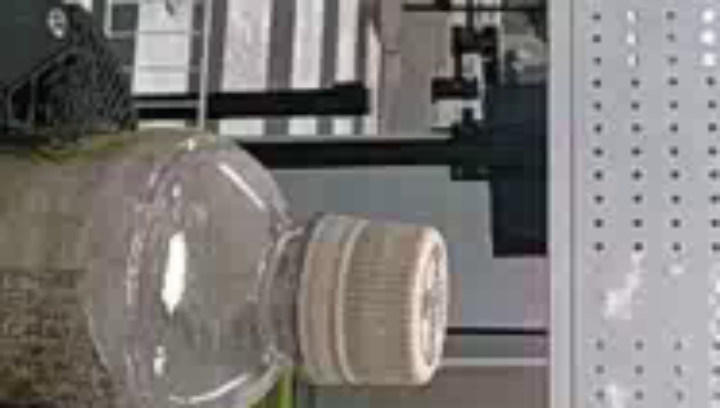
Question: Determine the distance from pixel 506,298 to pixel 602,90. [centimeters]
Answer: About 169 centimetres

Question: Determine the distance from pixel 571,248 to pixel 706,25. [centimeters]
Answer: About 18 centimetres

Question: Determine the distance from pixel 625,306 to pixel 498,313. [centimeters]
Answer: About 170 centimetres

